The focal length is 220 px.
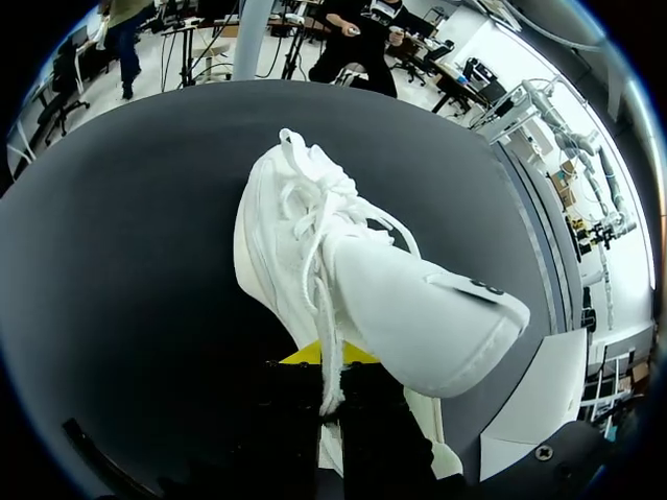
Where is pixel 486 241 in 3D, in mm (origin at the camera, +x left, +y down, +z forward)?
(-286, -18, 340)

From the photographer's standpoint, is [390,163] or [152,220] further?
[390,163]

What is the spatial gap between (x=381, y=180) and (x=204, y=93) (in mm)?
317

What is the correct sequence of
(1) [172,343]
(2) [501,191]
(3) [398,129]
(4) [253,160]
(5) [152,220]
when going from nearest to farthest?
(1) [172,343]
(5) [152,220]
(4) [253,160]
(3) [398,129]
(2) [501,191]

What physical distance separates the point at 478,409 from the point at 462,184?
1.348ft

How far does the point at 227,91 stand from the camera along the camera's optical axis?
0.26 m

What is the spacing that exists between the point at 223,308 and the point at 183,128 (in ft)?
0.79

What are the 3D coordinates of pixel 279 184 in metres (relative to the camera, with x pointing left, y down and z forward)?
(0.036, -0.045, 0.141)

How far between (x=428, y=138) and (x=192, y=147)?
1.421ft

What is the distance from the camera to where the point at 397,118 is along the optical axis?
1.247 ft

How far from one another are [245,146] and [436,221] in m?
0.28

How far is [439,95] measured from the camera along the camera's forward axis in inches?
119.70

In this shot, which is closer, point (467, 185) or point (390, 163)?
point (390, 163)

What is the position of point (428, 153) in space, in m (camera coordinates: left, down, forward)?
(-0.182, -0.185, 0.367)

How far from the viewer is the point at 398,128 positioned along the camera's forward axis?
0.36m

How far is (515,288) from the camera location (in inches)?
13.30

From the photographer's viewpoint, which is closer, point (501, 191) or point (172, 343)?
point (172, 343)

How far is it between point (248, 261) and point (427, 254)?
0.706 feet

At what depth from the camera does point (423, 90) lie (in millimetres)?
2772

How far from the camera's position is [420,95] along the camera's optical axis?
8.445ft

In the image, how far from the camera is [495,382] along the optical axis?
0.24 meters

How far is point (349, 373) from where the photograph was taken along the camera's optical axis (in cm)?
8.0

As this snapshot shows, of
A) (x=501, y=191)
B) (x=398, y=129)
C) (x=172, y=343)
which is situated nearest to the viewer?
(x=172, y=343)
